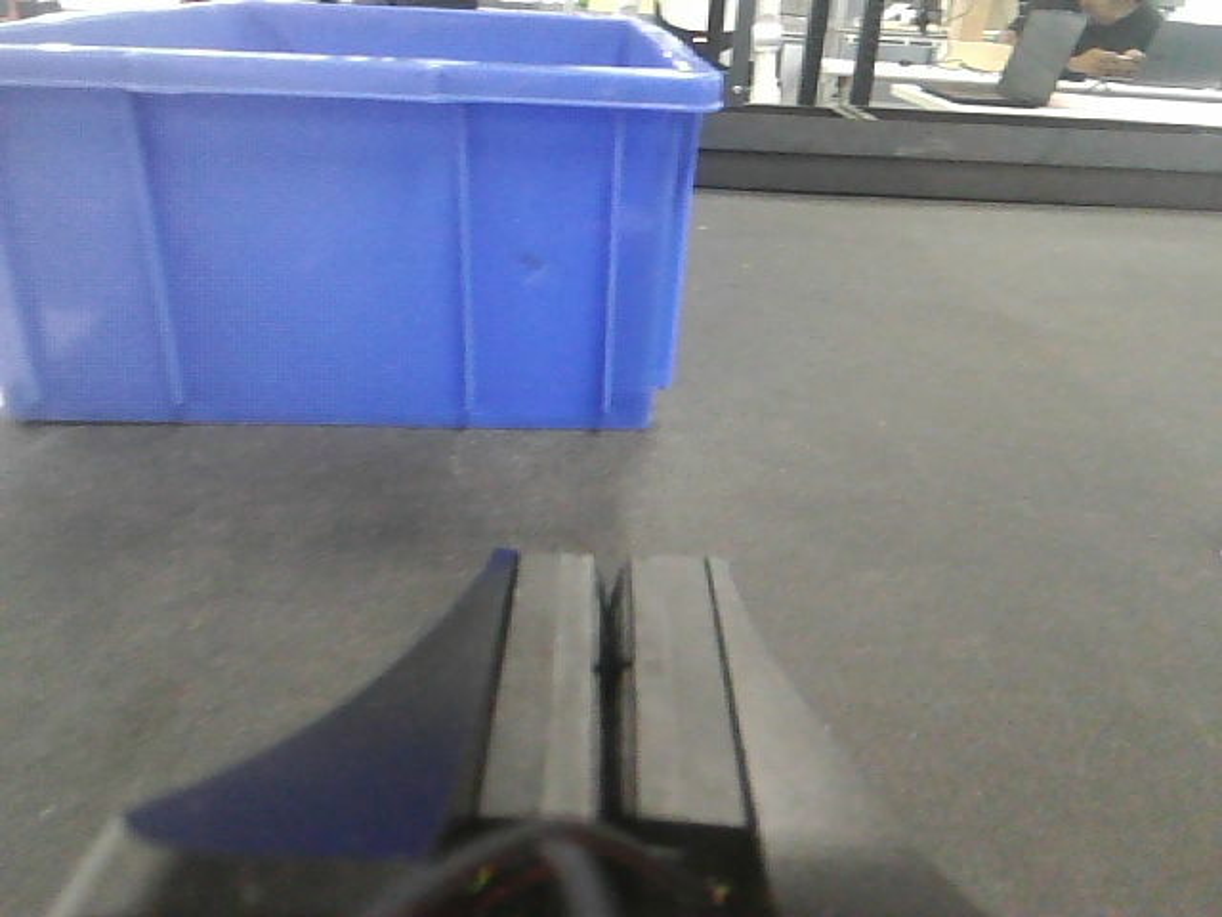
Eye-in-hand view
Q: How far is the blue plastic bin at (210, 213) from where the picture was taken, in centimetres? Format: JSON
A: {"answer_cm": 39.9}
